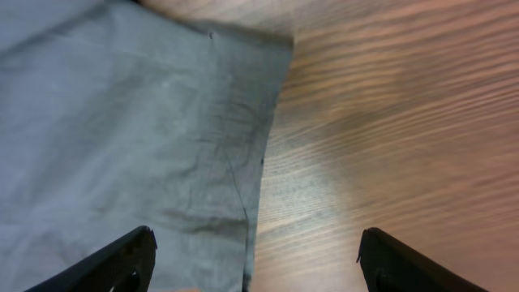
<question>left or right to line up w/ the grey cloth seen at (139, 92)?</question>
<answer>left</answer>
<question>vertical offset of the grey cloth seen at (139, 92) from the tool axis in the gripper's frame, in metres? Round it.</question>
<answer>up: 0.02</answer>
<question>How far in front of the tool tip does the grey cloth seen at (139, 92) sit along the gripper's axis, ignoring sideways offset, in metres? Round it.</question>
<answer>0.15</answer>
